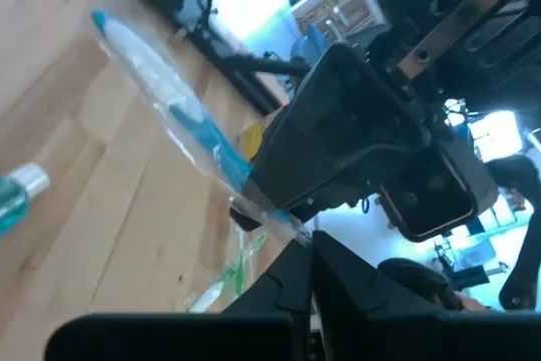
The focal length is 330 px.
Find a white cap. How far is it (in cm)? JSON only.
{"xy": [28, 174], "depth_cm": 23.6}
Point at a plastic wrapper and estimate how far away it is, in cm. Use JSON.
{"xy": [133, 44], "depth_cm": 12.9}
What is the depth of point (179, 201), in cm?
38.0
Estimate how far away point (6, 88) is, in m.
0.269
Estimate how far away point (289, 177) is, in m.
0.124
